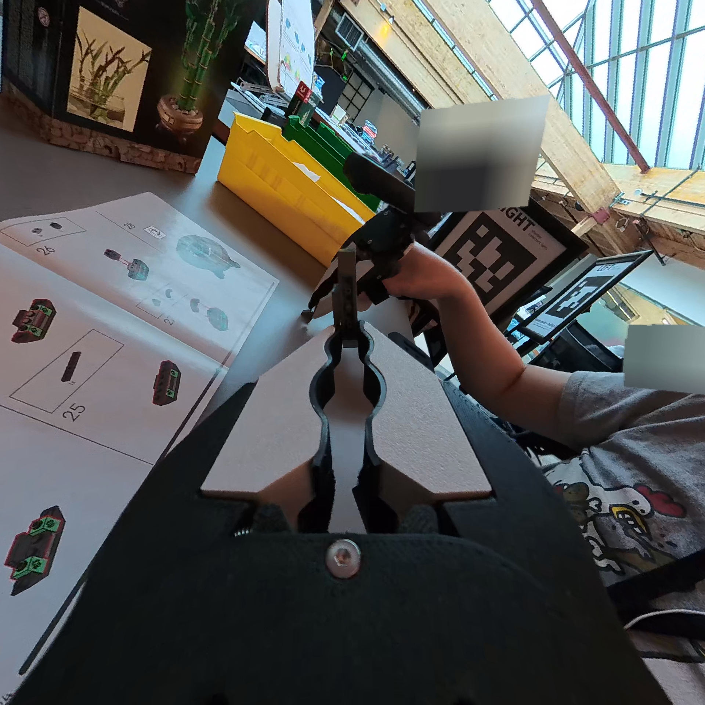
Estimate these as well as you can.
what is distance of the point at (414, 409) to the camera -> 8.5 centimetres
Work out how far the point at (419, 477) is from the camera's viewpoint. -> 6.7 centimetres
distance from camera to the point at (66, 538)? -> 13.1 centimetres
